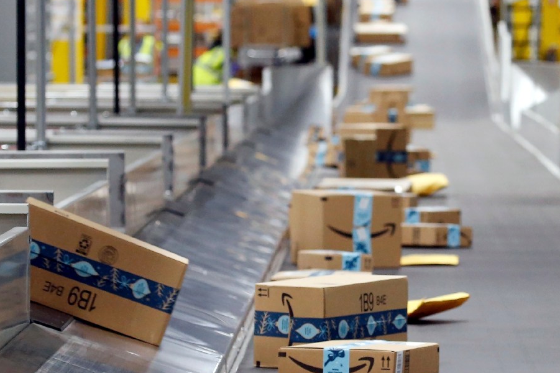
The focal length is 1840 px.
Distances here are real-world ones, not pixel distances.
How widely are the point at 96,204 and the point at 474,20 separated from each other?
83.0 ft

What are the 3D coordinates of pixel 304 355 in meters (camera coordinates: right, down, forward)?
(0.08, 0.56, 6.12)

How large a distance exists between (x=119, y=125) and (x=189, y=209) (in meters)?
1.40

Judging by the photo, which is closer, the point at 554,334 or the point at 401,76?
the point at 554,334

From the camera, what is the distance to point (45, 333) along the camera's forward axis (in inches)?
229

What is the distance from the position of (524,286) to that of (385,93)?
11700mm

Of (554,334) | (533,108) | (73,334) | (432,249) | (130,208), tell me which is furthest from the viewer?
(533,108)

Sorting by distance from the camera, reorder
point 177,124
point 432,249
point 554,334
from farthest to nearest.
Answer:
point 177,124
point 432,249
point 554,334

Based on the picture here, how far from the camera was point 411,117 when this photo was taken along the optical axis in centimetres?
2381

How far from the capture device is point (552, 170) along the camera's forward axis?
17.5 meters

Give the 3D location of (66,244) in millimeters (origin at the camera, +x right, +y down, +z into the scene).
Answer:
(-704, 189, 6060)

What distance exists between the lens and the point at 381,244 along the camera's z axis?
9.83 metres

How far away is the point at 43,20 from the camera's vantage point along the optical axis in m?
8.66

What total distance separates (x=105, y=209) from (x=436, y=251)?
3.16 meters

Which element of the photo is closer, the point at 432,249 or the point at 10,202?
the point at 10,202

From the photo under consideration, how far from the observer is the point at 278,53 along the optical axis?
38.5 meters

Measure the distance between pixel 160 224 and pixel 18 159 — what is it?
7.10 ft

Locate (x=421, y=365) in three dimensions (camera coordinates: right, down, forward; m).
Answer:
(0.48, 0.60, 6.19)

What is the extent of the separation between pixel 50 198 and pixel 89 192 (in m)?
1.30

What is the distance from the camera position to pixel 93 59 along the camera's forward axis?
11.5 m

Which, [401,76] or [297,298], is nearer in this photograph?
[297,298]

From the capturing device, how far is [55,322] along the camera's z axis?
237 inches

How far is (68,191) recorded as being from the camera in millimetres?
8155
